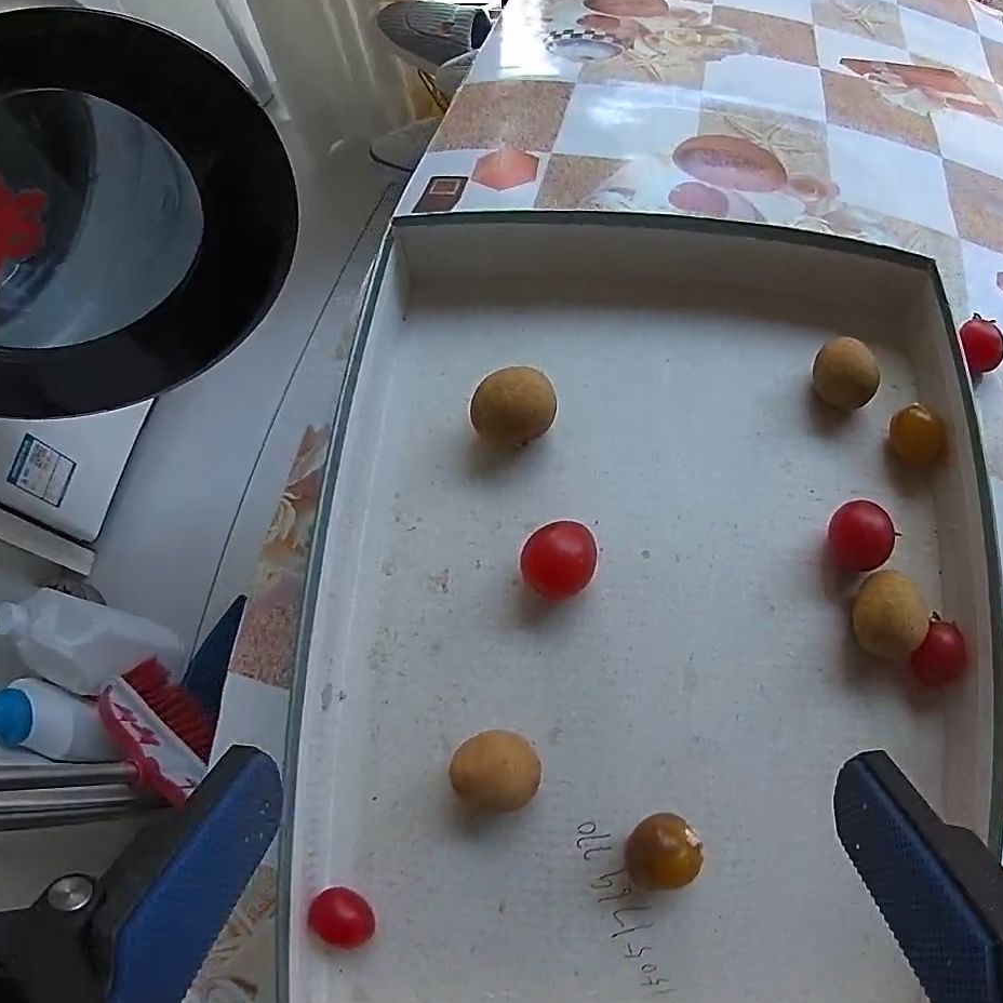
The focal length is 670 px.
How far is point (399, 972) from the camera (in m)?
0.181
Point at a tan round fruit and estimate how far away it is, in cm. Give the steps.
Position in the image: (496, 770)
Endpoints: (449, 771), (540, 771)
Apparent size = 540 - 449 = 91 px
Real size ≈ 2.6 cm
Distance = focal length × real size / apparent size = 670 × 2.6 / 91 = 19.1 cm
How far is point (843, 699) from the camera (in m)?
0.197
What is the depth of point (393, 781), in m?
0.198
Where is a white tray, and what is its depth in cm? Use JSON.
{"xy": [707, 682], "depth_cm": 20.1}
